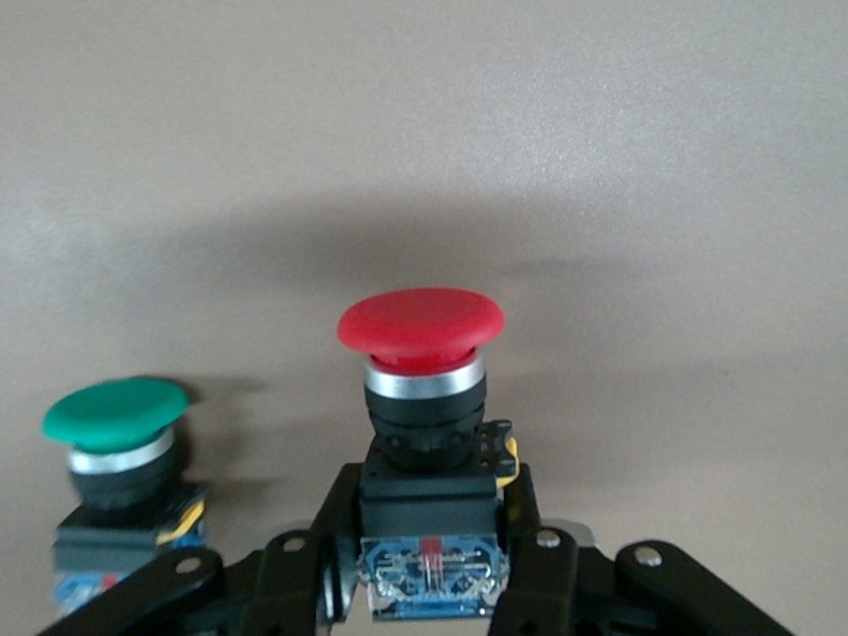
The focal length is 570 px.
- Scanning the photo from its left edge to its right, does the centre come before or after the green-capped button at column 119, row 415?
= after
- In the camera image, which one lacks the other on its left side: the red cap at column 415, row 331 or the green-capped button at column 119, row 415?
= the green-capped button
